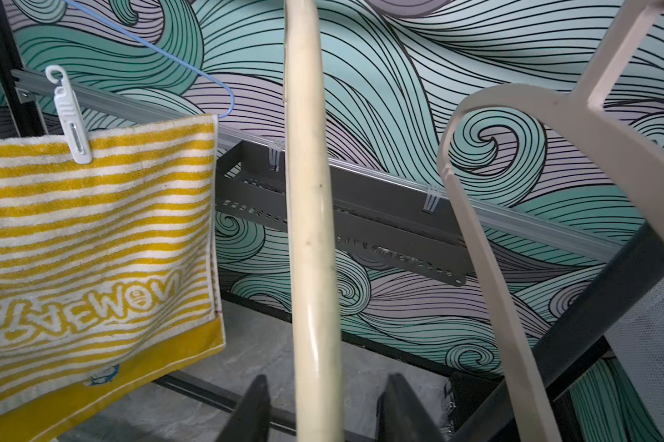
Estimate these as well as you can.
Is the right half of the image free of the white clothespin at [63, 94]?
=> Yes
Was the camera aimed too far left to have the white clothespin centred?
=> No
